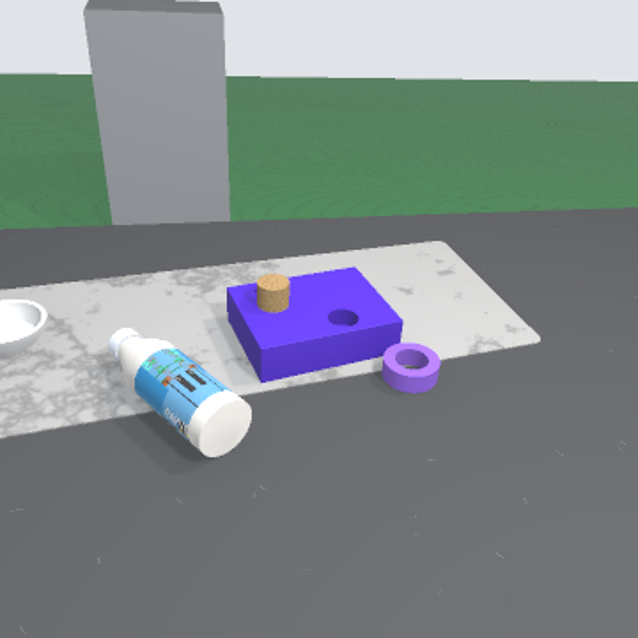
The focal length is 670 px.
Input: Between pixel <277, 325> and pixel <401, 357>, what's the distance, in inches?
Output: 5 inches.
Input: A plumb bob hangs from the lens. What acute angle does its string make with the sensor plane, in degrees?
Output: 34°.
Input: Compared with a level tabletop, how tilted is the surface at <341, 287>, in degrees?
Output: 0°.
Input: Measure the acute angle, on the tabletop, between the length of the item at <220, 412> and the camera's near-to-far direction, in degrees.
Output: 46°.
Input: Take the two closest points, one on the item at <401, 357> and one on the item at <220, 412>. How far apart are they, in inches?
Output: 6 inches.
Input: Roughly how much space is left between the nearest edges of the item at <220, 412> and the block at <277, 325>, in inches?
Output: 2 inches.
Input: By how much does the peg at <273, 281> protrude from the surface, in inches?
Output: 1 inch.
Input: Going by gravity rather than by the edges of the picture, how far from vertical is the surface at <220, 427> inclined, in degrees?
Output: 0°.
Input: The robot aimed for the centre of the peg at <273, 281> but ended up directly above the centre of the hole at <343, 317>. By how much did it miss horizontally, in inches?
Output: 3 inches.
